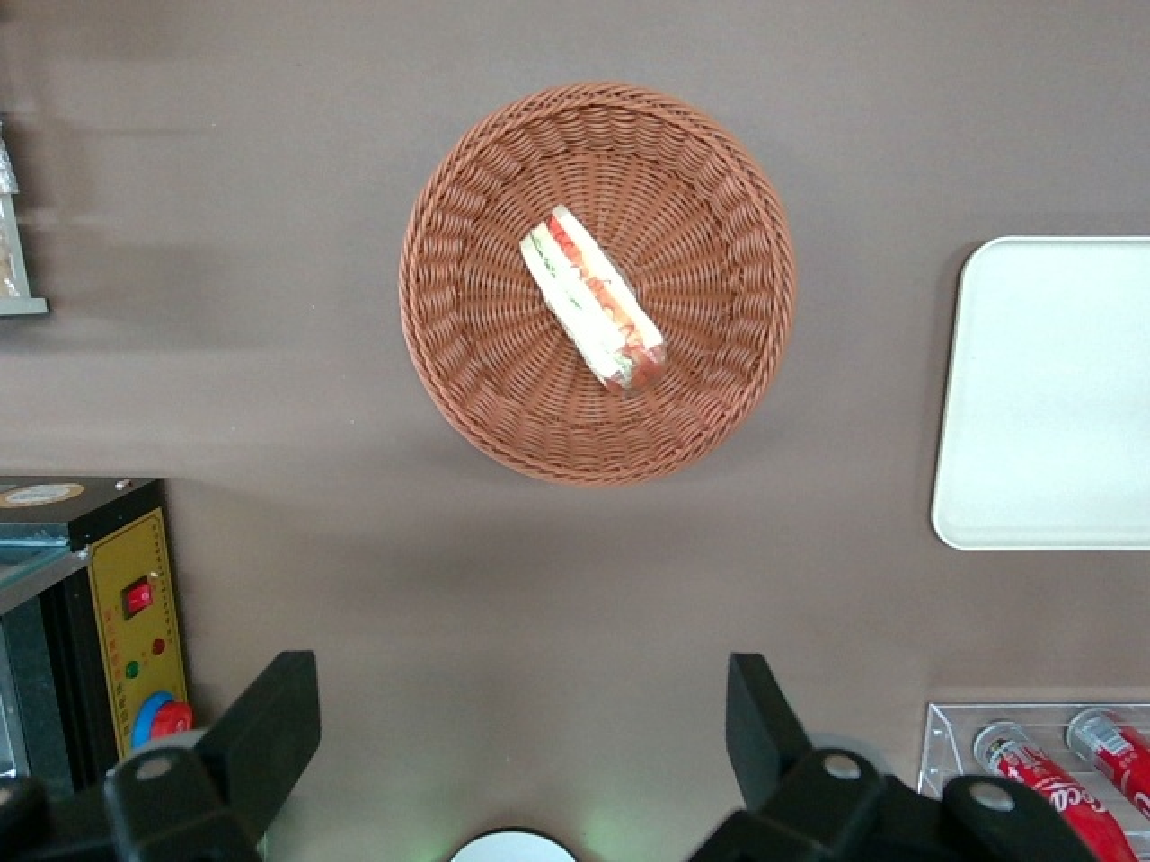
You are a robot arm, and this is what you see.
which is tinier in reality, the round reddish-brown basket at <478, 369> or the sandwich? -> sandwich
Horizontal position check: is the sandwich right or left of the cream tray at <1061, 394> in the image? -> left
If the robot picked up the cream tray at <1061, 394>, which horizontal direction would it need to carry it to reach the round reddish-brown basket at <478, 369>? -> left
